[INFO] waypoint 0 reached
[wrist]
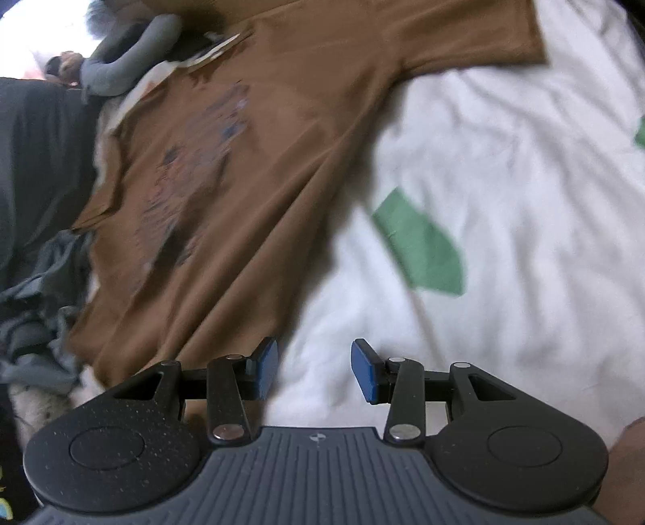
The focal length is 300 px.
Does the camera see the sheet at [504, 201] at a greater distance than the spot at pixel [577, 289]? Yes
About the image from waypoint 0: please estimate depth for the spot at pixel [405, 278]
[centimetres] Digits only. 17
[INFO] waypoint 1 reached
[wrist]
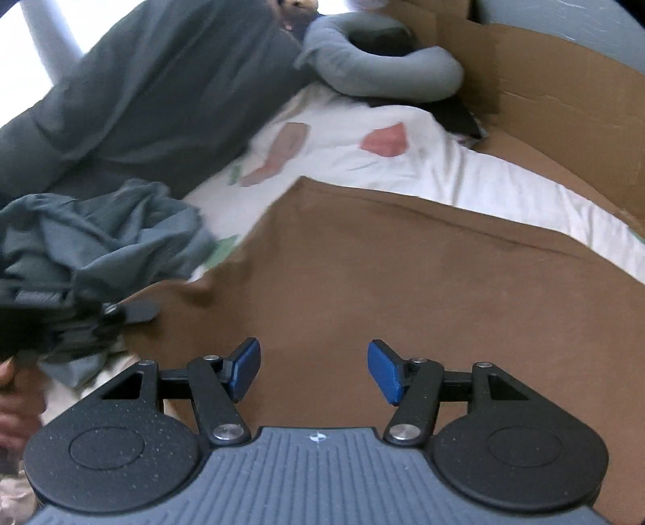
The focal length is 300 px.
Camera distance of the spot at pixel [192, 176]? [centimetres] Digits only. 51
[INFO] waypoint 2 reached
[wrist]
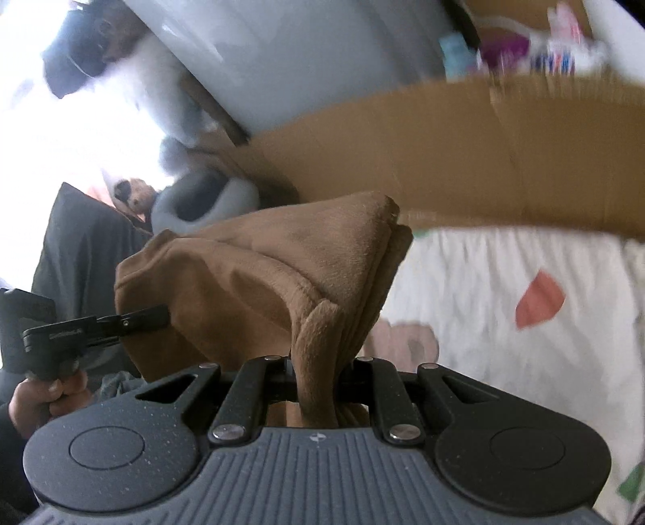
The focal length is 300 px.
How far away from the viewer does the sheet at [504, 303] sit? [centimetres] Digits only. 30
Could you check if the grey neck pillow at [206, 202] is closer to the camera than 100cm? Yes
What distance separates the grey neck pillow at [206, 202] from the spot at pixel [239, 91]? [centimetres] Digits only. 30
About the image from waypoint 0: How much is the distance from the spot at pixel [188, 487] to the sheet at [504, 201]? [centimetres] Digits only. 19
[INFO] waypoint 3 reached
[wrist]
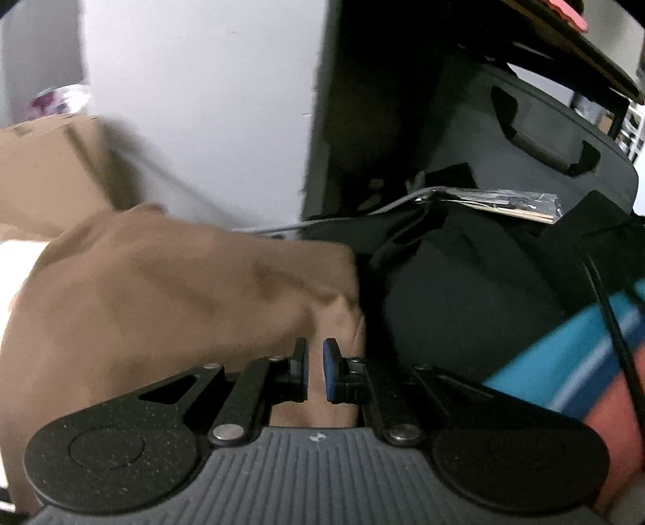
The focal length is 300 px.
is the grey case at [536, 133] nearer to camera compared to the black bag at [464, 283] No
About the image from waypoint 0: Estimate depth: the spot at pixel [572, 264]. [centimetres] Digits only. 12
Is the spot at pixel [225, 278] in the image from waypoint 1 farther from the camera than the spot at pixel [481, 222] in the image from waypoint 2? No
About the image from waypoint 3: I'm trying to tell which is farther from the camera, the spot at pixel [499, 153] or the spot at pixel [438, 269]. spot at pixel [499, 153]
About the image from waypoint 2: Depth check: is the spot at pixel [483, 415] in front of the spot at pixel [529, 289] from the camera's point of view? Yes
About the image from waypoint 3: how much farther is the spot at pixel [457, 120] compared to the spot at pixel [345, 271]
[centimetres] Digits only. 9
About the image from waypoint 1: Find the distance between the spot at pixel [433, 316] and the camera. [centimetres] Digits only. 25
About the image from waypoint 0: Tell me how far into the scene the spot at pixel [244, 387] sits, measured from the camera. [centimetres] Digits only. 9
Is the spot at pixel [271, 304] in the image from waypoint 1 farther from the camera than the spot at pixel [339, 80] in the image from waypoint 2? No
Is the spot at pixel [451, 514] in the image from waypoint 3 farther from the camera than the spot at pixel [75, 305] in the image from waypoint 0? No
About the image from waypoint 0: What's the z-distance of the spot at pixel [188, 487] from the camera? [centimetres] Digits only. 4
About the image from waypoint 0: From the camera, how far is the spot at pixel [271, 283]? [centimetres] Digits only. 19
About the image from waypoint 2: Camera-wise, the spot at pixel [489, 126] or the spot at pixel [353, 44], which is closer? spot at pixel [489, 126]
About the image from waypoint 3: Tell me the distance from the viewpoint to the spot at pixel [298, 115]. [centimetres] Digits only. 18
